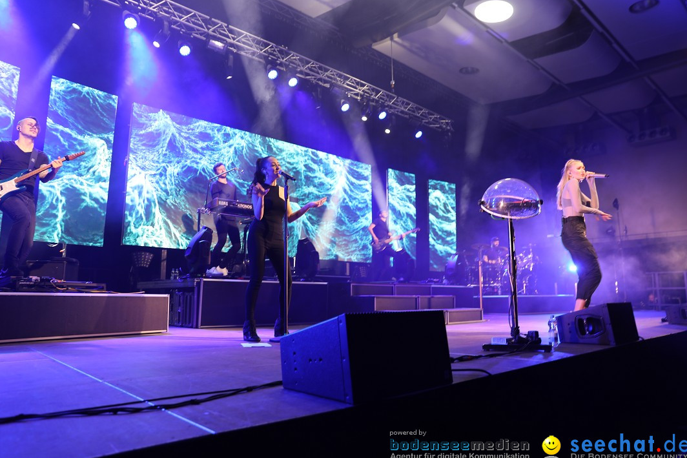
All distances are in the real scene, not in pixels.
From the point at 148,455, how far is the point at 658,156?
15398 millimetres

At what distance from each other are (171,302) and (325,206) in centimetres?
383

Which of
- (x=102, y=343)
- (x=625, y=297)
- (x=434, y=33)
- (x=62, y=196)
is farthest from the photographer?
(x=625, y=297)

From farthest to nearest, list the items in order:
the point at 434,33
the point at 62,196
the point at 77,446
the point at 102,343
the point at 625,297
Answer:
1. the point at 625,297
2. the point at 434,33
3. the point at 62,196
4. the point at 102,343
5. the point at 77,446

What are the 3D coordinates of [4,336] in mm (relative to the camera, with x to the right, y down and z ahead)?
(-2948, 933, 3938)

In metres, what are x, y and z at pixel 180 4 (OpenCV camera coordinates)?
(-2.34, -3.22, 6.50)

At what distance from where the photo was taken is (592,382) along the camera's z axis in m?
2.79

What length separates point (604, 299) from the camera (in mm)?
12097

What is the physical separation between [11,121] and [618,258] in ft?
45.4

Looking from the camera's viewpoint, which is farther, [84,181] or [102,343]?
[84,181]

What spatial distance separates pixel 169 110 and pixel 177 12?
153cm

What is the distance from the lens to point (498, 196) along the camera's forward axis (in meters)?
3.31

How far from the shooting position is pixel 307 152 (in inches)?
360

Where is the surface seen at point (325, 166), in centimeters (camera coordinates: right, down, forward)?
(-37, -129, 939)

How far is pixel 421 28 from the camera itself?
781 cm

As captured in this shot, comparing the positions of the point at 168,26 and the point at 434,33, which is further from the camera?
the point at 434,33

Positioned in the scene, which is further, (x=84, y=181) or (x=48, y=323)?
(x=84, y=181)

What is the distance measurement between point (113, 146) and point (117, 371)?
552cm

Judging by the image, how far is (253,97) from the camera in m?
8.59

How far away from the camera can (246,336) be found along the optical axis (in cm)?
382

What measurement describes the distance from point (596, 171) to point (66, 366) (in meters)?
14.9

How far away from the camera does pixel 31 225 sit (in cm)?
534

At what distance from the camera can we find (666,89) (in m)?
10.9
